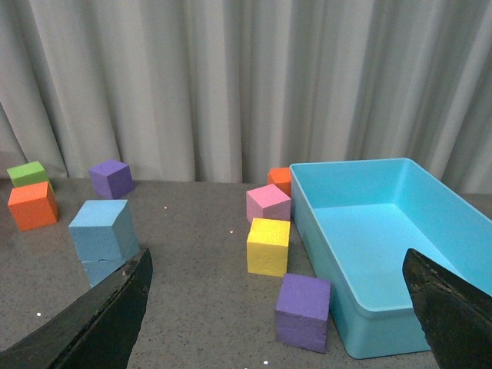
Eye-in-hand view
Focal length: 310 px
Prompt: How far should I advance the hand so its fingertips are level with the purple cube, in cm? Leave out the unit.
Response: 15.1

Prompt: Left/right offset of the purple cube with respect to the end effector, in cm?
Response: right: 5.5

